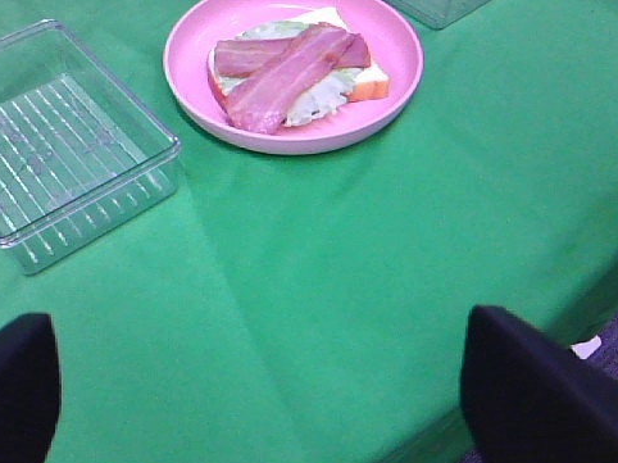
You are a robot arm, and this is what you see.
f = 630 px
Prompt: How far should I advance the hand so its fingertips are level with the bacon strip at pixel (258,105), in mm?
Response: 374 mm

